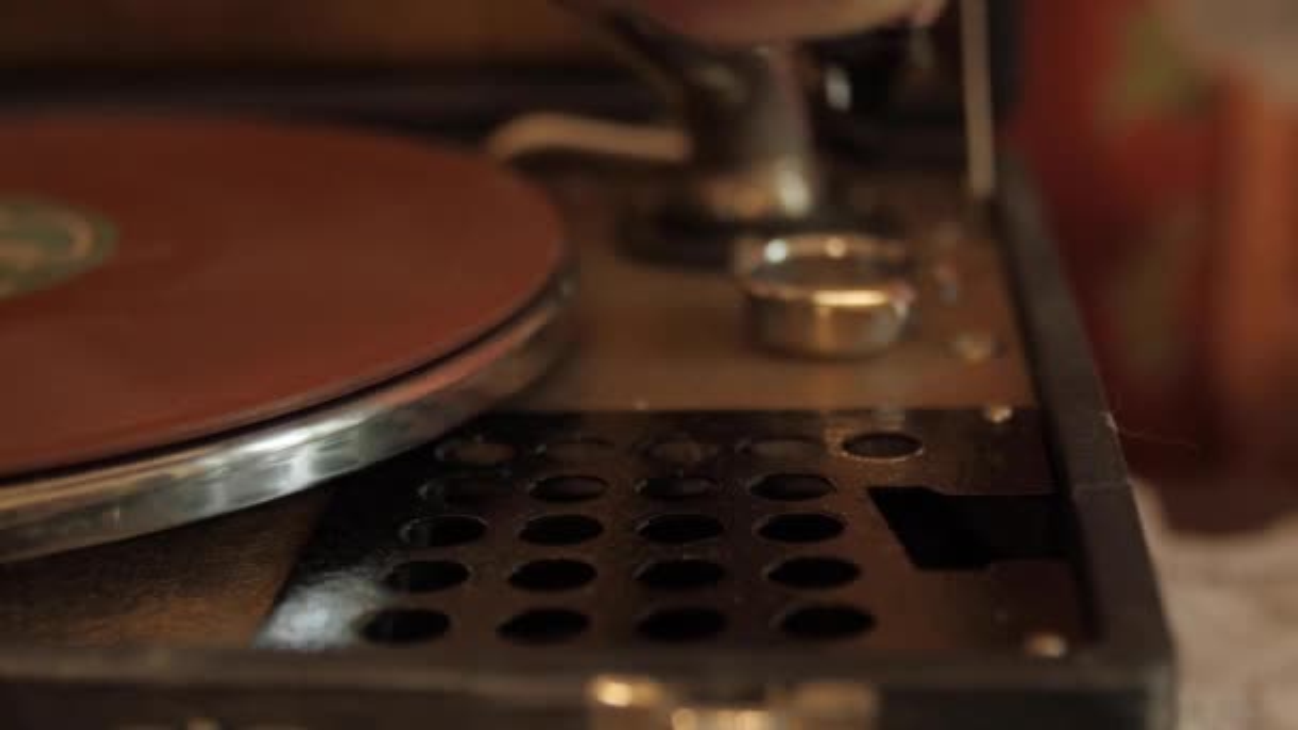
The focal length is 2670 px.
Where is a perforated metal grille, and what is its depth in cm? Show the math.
Pixel: (699, 534)
Endpoints: (308, 553), (1057, 521)
Size in the image = √((1057 − 308)² + (553 − 521)²) = 750 px
Physical size ≈ 12.7 cm
Depth = focal length × physical size / size in the image = 2670 × 12.7 / 750 = 45.2 cm
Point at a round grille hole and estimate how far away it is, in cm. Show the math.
Pixel: (682, 575)
Endpoints: (637, 577), (724, 573)
Size in the image = √((724 − 637)² + (577 − 573)²) = 87 px
Physical size ≈ 1.4 cm
Depth = focal length × physical size / size in the image = 2670 × 1.4 / 87 = 43.0 cm
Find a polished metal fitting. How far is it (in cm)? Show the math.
Pixel: (827, 293)
Endpoints: (741, 287), (914, 297)
Size in the image = √((914 − 741)² + (297 − 287)²) = 173 px
Physical size ≈ 3.3 cm
Depth = focal length × physical size / size in the image = 2670 × 3.3 / 173 = 50.9 cm
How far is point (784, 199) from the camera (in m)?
0.579
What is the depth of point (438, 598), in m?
0.432
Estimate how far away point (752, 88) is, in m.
0.566
